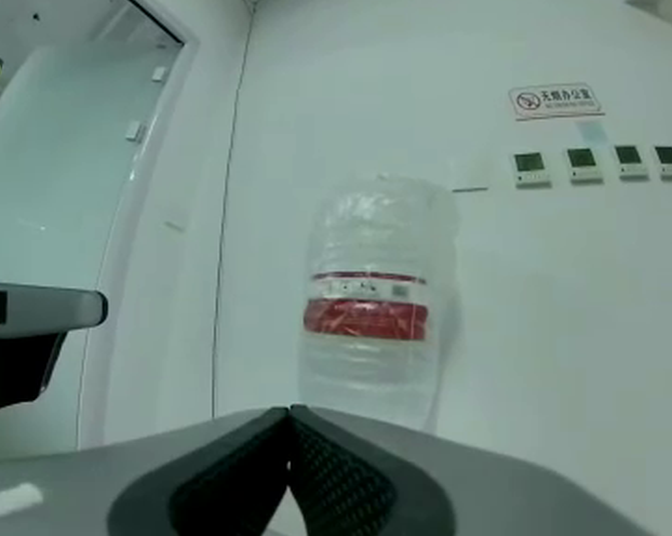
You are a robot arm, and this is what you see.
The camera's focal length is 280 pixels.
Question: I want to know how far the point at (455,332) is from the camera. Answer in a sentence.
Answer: The estimated depth of the point at (455,332) from the camera is 60.8 centimeters.

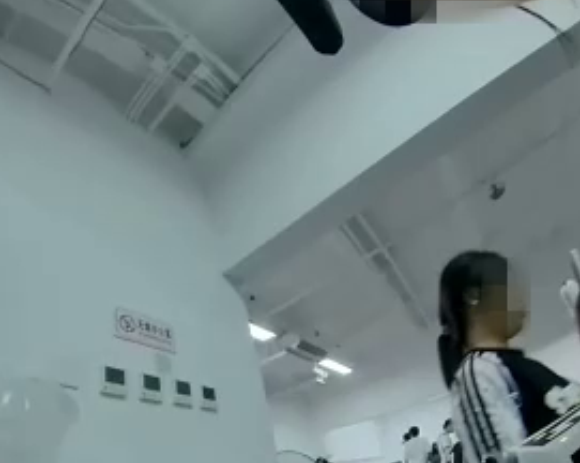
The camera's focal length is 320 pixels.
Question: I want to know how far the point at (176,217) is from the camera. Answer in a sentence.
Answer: The estimated depth of the point at (176,217) from the camera is 166.5 centimeters.

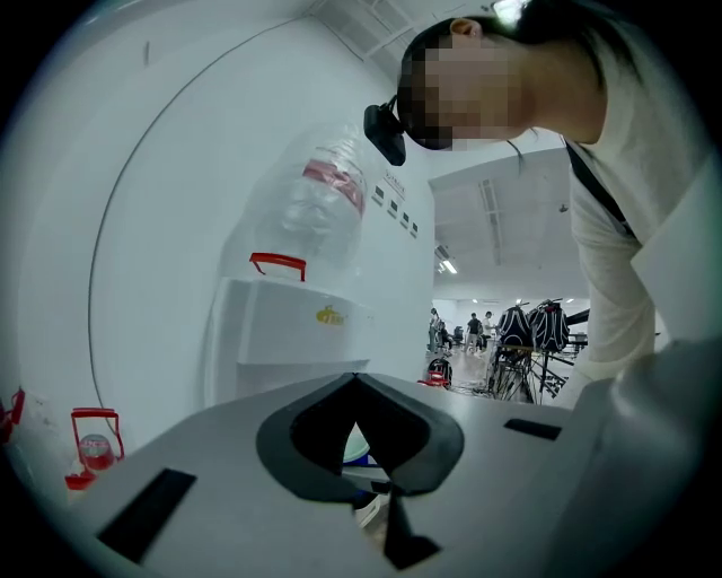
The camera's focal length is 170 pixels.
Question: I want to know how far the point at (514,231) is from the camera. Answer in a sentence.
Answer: The estimated depth of the point at (514,231) from the camera is 325.5 centimeters.

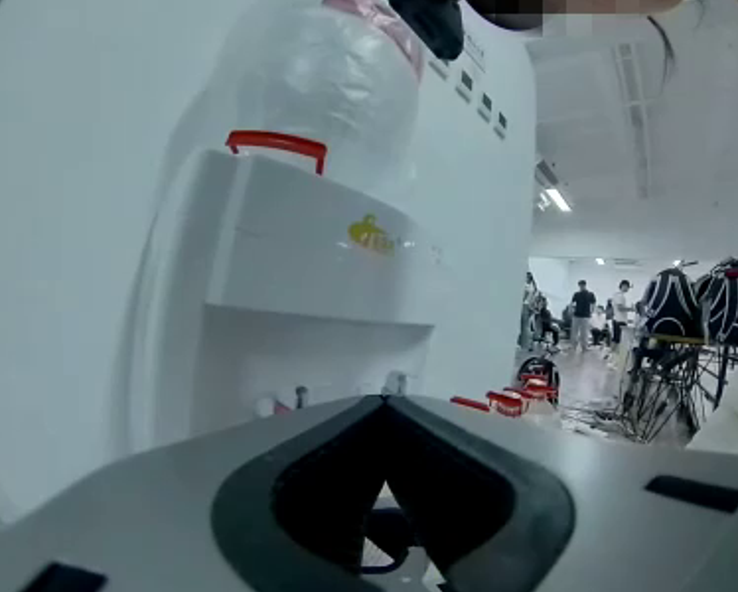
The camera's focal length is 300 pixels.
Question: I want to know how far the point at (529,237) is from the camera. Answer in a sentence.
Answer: The estimated depth of the point at (529,237) from the camera is 123.4 centimeters.

